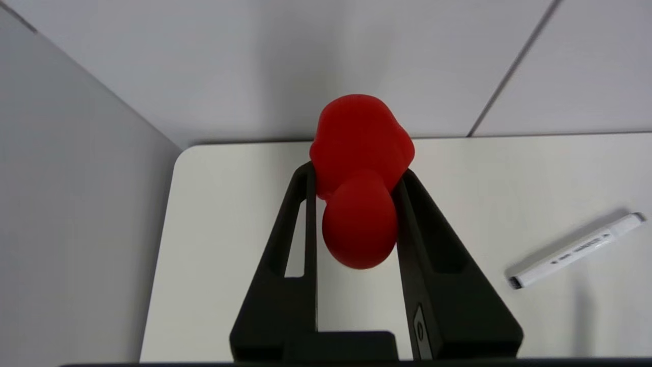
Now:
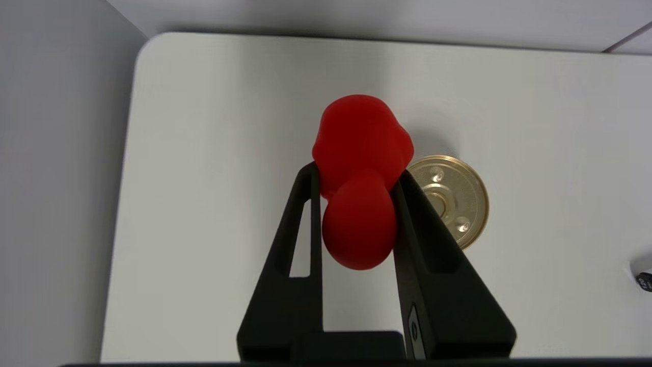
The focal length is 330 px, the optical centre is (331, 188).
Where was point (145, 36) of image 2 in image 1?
[180, 149]
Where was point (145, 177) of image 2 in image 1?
[178, 238]
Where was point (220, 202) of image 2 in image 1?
[226, 251]
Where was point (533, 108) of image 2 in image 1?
[430, 175]
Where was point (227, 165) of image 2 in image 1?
[232, 227]
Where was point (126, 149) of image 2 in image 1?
[166, 221]
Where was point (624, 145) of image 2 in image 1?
[493, 194]
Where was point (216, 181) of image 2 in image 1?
[224, 237]
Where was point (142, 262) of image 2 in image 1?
[173, 296]
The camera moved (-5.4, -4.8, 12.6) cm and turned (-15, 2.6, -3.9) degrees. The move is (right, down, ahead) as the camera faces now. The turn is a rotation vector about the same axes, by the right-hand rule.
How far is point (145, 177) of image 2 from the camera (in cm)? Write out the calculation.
In image 1: (178, 238)
Lens distortion: small
Corrected for the turn = (178, 238) rotated by (15, -2.6, 3.9) degrees = (159, 140)
Parallax in y = 140 - 177 = -37 px
Pixels from centre = 140 - 188 = -48 px
Depth = (focal length · move down - pixels from centre · move ahead) / parallax = (330 · (-4.8) - (-48) · 12.6) / (-37) = (-1584 - (-604.8)) / (-37) = -979.2 / (-37) = 26.5 cm
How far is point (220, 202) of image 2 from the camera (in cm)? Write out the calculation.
In image 1: (226, 251)
Lens distortion: small
Corrected for the turn = (226, 251) rotated by (15, -2.6, 3.9) degrees = (210, 156)
Parallax in y = 156 - 202 = -46 px
Pixels from centre = 156 - 188 = -32 px
Depth = (focal length · move down - pixels from centre · move ahead) / parallax = (330 · (-4.8) - (-32) · 12.6) / (-46) = (-1584 - (-403.2)) / (-46) = -1180.8 / (-46) = 25.7 cm
